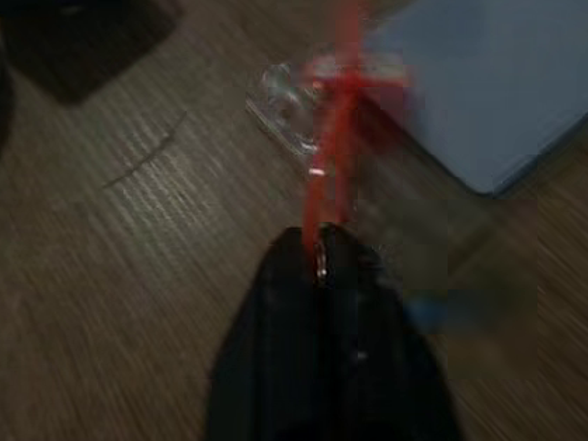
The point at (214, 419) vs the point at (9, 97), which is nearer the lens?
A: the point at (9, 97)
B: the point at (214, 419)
B
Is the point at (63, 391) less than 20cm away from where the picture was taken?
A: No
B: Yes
B
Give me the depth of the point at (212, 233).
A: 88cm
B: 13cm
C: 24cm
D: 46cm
B
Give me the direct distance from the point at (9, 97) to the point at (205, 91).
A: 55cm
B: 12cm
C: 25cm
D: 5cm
D
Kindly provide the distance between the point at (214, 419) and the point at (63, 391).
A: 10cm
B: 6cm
B
